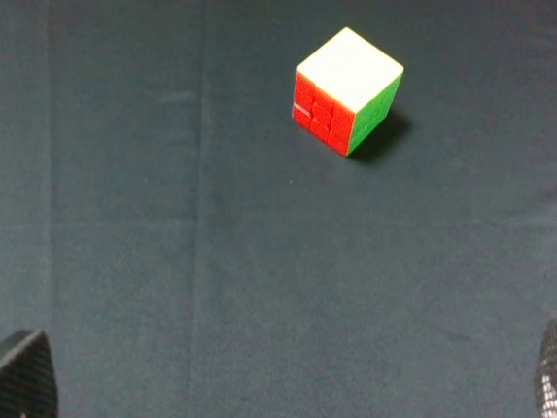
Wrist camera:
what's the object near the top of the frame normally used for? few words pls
solving as a twisty puzzle
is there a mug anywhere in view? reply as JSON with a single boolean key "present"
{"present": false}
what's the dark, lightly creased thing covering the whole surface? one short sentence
It's a dark cloth spread over the surface.
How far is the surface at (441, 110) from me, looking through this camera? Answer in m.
0.393 meters
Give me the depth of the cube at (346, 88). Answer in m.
0.339 meters
